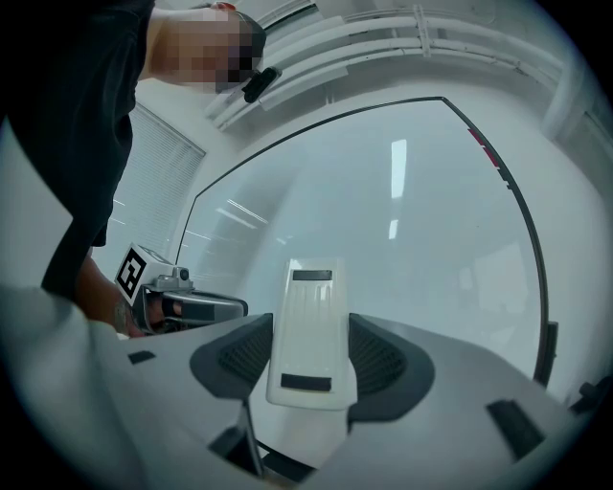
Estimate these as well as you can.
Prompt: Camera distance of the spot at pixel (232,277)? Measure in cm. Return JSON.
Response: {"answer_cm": 34.2}

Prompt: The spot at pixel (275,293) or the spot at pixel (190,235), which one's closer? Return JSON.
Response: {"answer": "spot at pixel (275,293)"}

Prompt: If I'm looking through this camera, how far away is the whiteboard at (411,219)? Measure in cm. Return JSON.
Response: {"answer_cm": 19.6}

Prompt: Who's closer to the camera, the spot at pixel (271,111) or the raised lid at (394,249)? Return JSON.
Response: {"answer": null}

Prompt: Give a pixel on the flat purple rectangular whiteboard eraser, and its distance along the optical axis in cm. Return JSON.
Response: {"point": null, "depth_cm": null}

